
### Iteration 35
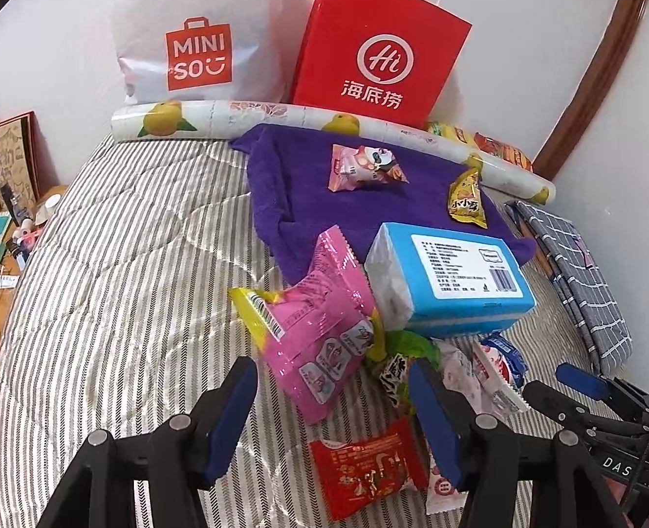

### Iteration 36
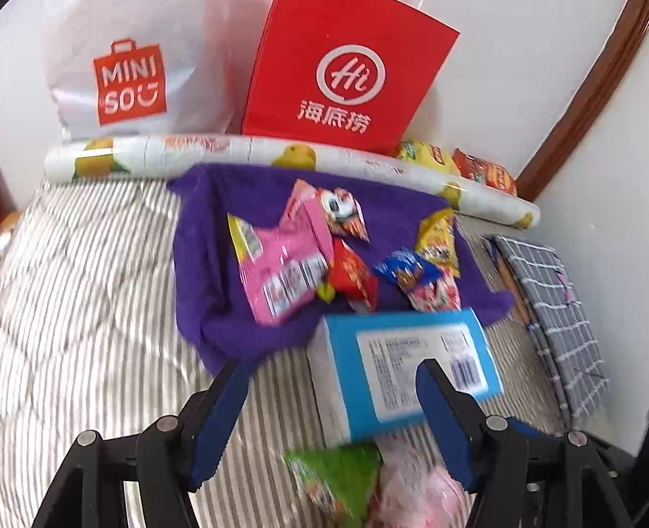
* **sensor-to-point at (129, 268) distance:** 9 inches

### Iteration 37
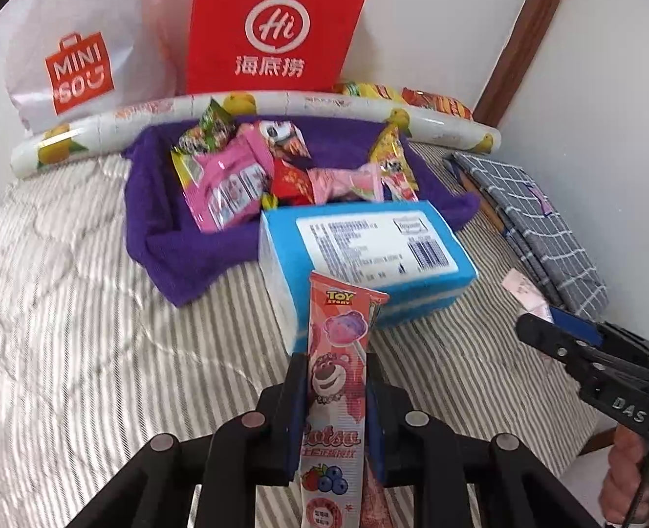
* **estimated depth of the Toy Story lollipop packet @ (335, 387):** 4 inches
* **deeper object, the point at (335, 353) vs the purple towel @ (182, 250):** the purple towel @ (182, 250)
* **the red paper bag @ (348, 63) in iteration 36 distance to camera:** 12 inches
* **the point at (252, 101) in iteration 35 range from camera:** 15 inches
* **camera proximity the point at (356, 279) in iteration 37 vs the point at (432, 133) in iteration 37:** the point at (356, 279) in iteration 37
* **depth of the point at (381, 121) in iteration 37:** 16 inches
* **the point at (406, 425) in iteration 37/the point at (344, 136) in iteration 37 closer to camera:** the point at (406, 425) in iteration 37
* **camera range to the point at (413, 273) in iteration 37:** 8 inches
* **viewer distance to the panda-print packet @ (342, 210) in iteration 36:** 12 inches
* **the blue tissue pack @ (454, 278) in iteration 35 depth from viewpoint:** 9 inches
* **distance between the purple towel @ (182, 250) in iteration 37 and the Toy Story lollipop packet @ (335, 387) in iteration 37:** 6 inches
